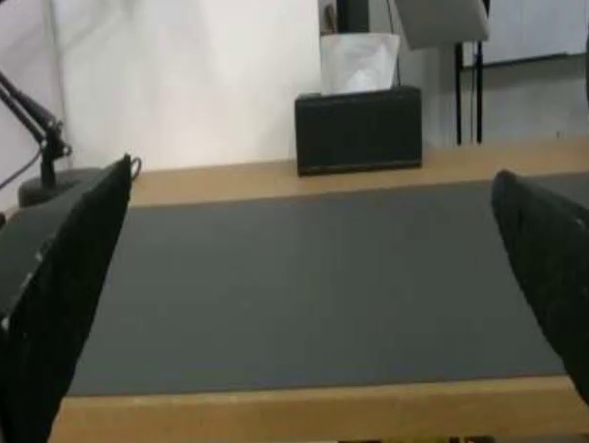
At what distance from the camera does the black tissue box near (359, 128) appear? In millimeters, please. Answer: 736 millimeters
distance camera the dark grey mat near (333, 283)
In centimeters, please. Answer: 39.9 centimeters
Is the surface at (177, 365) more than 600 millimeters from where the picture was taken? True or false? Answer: false
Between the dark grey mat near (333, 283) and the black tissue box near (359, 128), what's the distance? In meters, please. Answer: 0.375 meters
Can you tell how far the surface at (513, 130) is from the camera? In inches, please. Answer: 116.2 inches
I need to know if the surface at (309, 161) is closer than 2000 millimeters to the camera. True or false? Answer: true
